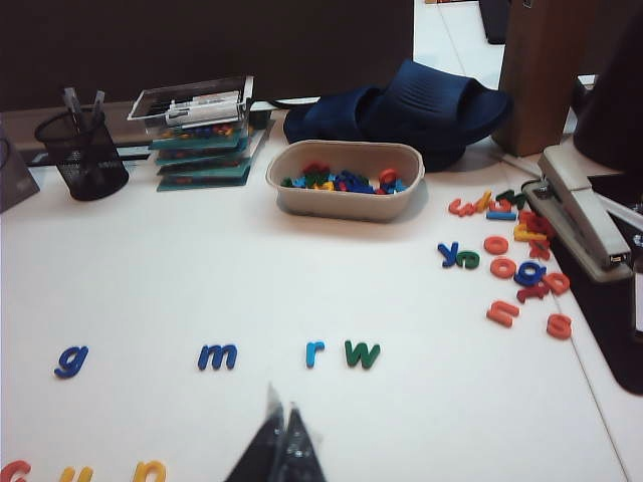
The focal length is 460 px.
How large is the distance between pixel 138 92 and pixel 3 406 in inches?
21.31

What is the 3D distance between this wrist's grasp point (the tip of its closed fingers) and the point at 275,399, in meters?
0.312

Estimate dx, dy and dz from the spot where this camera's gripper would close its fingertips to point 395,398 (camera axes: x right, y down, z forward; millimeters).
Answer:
(65, 94, 283)

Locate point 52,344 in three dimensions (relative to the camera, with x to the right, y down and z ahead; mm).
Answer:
(-275, 106, 460)

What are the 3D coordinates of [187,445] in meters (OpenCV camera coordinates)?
(-0.112, 0.165, 0.368)

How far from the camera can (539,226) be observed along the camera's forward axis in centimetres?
50.3

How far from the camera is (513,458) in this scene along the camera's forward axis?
13.11 inches

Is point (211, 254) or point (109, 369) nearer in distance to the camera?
point (109, 369)

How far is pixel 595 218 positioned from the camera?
44.6 cm

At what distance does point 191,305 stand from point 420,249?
0.254 meters

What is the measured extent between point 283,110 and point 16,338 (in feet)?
1.701

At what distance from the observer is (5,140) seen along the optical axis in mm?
628

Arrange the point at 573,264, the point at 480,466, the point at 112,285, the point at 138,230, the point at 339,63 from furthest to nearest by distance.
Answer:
the point at 339,63, the point at 138,230, the point at 112,285, the point at 573,264, the point at 480,466

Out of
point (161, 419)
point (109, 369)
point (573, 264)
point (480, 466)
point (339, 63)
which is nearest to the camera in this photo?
point (480, 466)

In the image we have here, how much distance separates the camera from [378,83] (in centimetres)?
75.3

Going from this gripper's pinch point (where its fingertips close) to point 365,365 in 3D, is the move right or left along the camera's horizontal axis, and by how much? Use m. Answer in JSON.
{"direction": "right", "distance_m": 0.042}

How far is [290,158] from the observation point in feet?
1.985

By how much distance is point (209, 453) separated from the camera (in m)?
0.361

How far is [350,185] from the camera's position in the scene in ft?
1.915

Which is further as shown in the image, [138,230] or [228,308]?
[138,230]

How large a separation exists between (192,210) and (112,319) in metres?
0.184

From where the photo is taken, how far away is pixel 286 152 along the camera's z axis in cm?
60.1

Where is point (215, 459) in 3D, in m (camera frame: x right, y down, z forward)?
(-0.087, 0.171, 0.357)

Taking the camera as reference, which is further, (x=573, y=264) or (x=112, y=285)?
(x=112, y=285)

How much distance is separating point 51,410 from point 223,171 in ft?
1.172

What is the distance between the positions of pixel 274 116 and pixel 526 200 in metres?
0.435

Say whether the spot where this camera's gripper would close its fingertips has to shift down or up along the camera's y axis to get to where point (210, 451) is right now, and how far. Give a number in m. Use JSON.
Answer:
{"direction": "down", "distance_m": 0.130}
